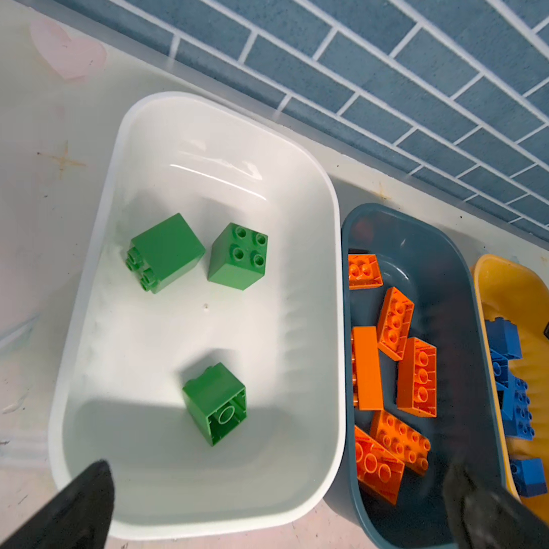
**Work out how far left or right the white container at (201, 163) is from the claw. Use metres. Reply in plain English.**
In the left-right direction, the white container at (201, 163) is displaced from the claw by 0.060 metres left.

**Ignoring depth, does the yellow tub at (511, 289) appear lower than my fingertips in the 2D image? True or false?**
False.

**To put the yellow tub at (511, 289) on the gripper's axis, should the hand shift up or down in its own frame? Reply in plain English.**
In the end effector's frame, the vertical direction toward the yellow tub at (511, 289) is down.

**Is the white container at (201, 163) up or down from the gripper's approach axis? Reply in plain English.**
In the gripper's frame, pointing straight at the white container at (201, 163) requires the gripper to move up.

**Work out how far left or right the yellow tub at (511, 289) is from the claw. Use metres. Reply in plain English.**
In the left-right direction, the yellow tub at (511, 289) is displaced from the claw by 0.294 metres right.

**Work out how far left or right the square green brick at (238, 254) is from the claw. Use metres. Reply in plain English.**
In the left-right direction, the square green brick at (238, 254) is displaced from the claw by 0.026 metres left.

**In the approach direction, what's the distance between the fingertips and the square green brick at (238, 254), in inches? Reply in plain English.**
The forward distance from the fingertips along the gripper's axis to the square green brick at (238, 254) is 6.5 inches.

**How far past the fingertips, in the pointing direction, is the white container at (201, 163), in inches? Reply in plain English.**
Counting only the direction the gripper points, the white container at (201, 163) is ahead of the jaw tips by 9.1 inches.

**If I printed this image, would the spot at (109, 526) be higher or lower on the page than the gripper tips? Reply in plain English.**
In the image, the spot at (109, 526) appears lower than the gripper tips.

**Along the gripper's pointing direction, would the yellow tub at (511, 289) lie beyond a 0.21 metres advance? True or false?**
true

